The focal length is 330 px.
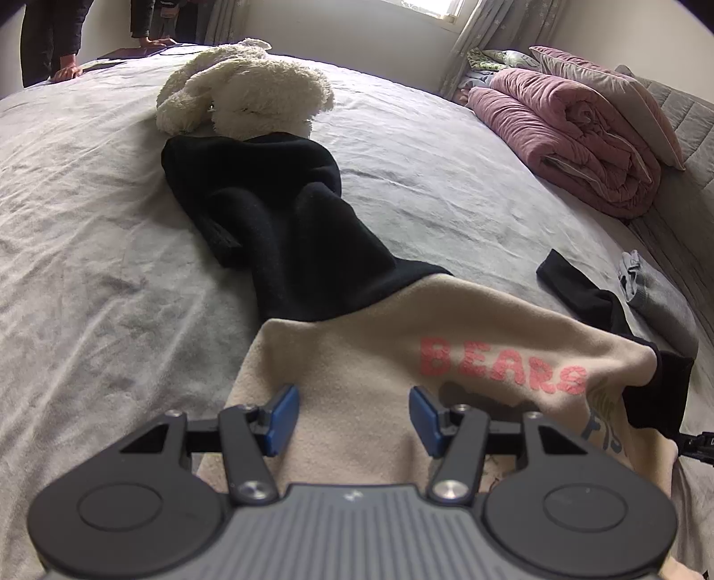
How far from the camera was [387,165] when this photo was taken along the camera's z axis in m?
0.397

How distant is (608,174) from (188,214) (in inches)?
40.43

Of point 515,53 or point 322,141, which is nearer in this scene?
point 322,141

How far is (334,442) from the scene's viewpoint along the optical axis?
14.9 centimetres

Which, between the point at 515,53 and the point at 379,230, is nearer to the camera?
the point at 379,230

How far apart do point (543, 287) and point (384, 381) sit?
0.239 m

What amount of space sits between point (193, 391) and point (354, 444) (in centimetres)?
8.2

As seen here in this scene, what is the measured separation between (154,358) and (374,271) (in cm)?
13.6

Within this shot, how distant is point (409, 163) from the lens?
426mm

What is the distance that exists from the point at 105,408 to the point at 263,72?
12.95 inches

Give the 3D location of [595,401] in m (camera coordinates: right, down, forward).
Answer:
(0.160, 0.057, 0.171)

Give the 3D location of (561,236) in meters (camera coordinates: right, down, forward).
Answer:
(0.327, -0.122, 0.437)

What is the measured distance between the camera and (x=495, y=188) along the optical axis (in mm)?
477

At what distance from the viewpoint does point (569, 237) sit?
17.69 inches

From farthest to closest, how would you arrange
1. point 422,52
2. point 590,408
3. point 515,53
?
point 422,52
point 515,53
point 590,408

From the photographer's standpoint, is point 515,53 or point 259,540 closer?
point 259,540

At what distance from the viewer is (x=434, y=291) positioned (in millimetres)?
194

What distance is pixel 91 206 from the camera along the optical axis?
204 millimetres

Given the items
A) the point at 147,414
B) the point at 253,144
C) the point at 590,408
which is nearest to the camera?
the point at 147,414

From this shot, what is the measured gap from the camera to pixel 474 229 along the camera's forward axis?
34.8 cm

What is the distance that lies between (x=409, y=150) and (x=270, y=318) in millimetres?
413

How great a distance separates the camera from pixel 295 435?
0.146m

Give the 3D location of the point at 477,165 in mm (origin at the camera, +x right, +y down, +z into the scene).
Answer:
(231, -274, 540)
